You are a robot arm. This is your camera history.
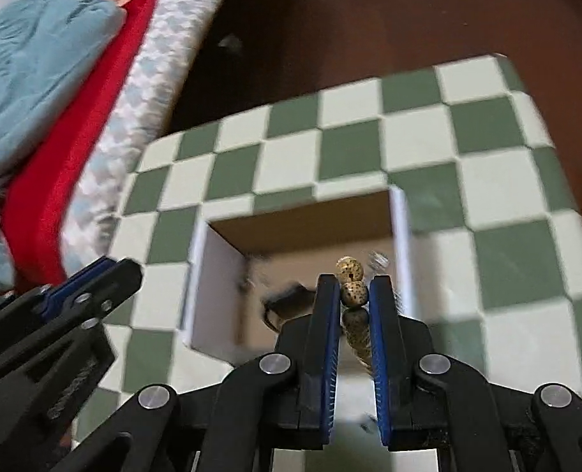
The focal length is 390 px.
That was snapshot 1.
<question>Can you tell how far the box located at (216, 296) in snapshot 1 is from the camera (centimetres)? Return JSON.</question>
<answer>{"value_cm": 35.5}</answer>
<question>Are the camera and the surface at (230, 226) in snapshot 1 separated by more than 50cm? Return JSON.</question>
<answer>{"value": false}</answer>
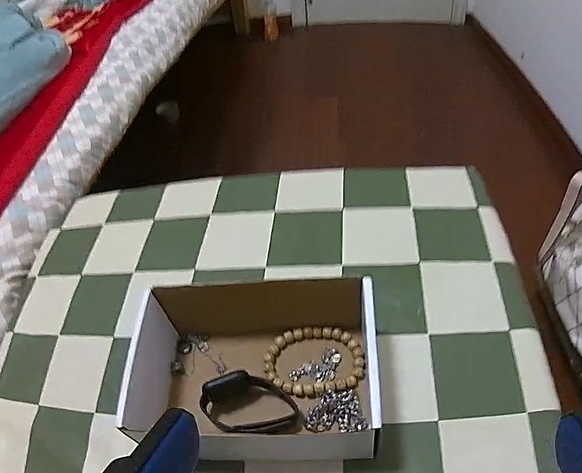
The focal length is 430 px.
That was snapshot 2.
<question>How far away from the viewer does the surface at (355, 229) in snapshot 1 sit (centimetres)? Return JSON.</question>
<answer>{"value_cm": 34.8}</answer>
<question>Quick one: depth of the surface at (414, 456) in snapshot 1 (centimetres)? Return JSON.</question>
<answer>{"value_cm": 25.8}</answer>
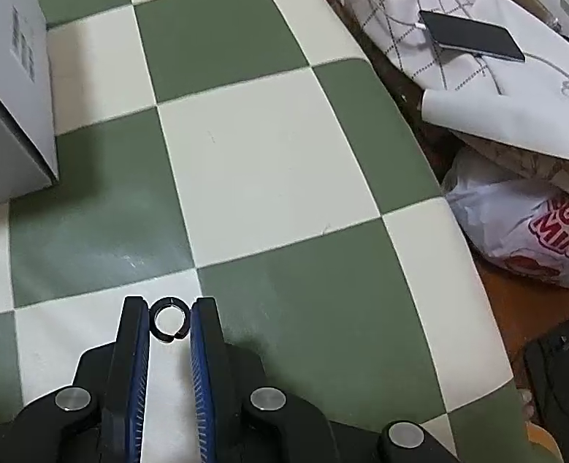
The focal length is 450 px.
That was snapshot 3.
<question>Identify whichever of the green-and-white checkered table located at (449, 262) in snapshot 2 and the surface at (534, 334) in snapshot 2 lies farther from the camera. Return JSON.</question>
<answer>{"value": "green-and-white checkered table located at (449, 262) in snapshot 2"}</answer>
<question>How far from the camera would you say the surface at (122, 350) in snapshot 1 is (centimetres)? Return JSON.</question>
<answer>{"value_cm": 42.5}</answer>
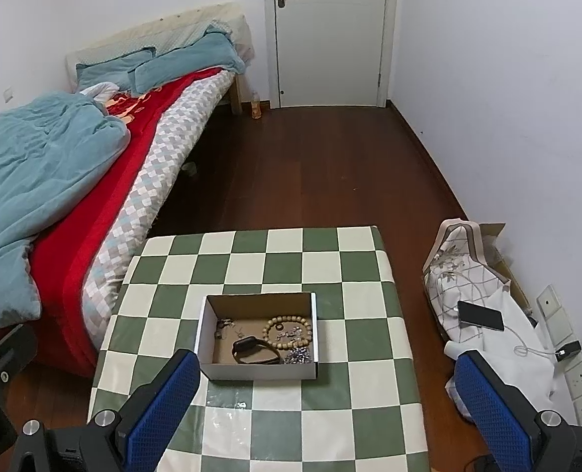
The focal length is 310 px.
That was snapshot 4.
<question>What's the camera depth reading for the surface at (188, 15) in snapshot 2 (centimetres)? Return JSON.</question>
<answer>{"value_cm": 118.6}</answer>
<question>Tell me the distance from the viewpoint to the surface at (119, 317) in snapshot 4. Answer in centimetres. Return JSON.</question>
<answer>{"value_cm": 54.0}</answer>
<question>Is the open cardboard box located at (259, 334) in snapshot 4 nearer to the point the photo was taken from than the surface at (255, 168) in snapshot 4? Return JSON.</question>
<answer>{"value": true}</answer>
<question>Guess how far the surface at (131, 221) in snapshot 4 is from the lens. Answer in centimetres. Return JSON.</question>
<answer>{"value_cm": 75.0}</answer>
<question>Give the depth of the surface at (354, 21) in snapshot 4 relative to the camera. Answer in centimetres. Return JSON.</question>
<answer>{"value_cm": 180.7}</answer>
